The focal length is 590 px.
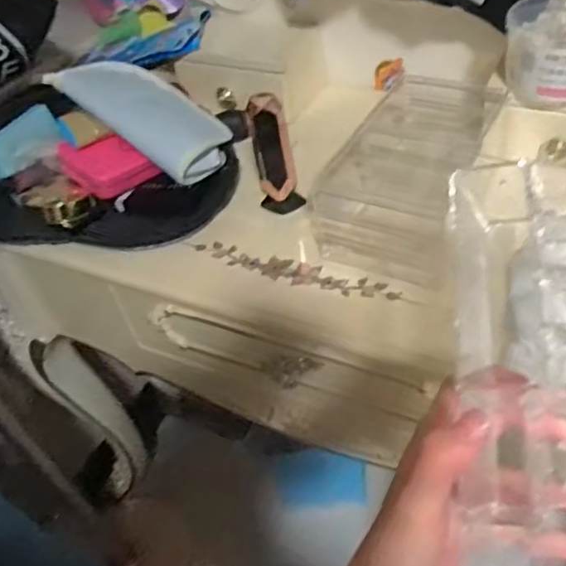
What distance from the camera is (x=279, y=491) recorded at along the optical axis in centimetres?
119.5

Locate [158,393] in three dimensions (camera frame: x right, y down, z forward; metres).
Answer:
(-0.218, 0.193, 1.219)

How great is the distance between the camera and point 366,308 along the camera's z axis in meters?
0.584

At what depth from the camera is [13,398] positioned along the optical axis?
966mm

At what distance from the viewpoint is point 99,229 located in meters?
0.712

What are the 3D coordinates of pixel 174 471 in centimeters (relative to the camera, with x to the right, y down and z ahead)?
(-18.6, 33.9, 123.0)

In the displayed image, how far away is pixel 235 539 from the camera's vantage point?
3.944ft

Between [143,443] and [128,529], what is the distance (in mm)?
145

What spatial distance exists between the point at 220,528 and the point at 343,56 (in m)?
0.876

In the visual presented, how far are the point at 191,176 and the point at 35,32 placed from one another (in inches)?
9.96

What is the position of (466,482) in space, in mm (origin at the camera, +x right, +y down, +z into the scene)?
(98, 101, 316)

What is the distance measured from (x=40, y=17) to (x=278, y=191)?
0.354m

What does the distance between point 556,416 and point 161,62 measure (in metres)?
0.702

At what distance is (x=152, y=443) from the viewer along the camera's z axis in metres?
1.247

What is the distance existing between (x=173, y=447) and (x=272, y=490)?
0.682 feet

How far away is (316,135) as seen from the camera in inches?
31.42

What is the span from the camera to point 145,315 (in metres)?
0.750

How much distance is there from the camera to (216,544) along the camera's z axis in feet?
3.920
